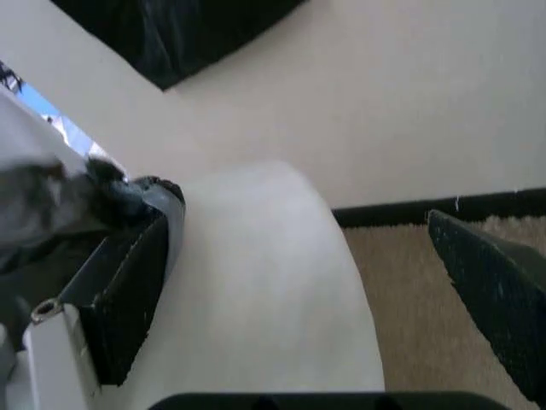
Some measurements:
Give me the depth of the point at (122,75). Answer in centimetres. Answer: approximately 51.8 cm
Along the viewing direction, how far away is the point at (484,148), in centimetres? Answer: approximately 38.8 cm
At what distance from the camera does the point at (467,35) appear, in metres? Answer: approximately 0.294 m
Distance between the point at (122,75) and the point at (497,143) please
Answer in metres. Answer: approximately 0.620 m
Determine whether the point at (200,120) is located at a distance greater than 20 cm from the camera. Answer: yep
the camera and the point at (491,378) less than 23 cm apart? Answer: nope
